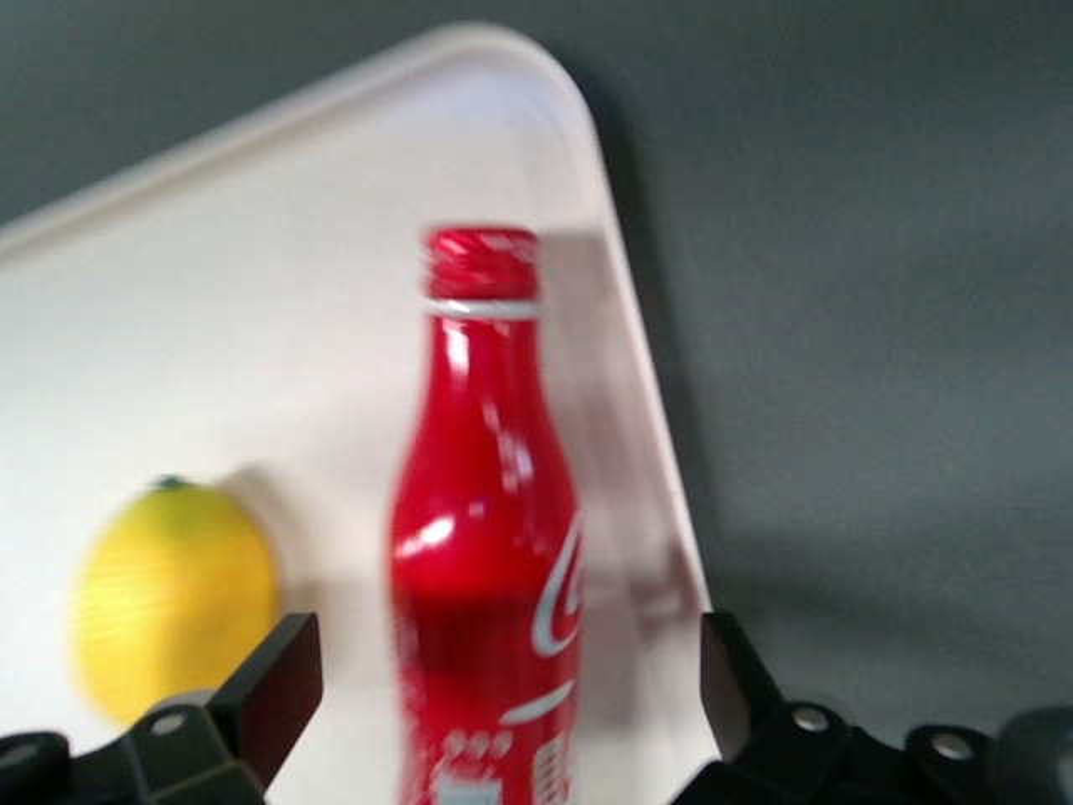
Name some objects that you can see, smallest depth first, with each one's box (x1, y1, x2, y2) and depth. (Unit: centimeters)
red bottle: [389, 228, 580, 805]; 14.8 cm
yellow lemon: [74, 478, 280, 724]; 18.1 cm
white tray: [0, 25, 716, 805]; 20.8 cm

